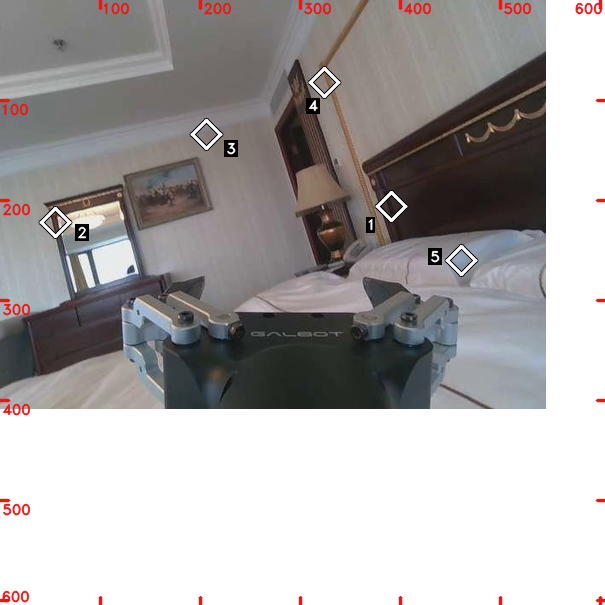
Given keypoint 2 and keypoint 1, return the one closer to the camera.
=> keypoint 1
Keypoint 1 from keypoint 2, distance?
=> 3.06 m
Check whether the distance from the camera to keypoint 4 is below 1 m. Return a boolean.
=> false
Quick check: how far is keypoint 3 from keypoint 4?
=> 1.69 m
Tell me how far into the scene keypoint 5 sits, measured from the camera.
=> 1.11 m
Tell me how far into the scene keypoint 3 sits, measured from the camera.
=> 3.70 m
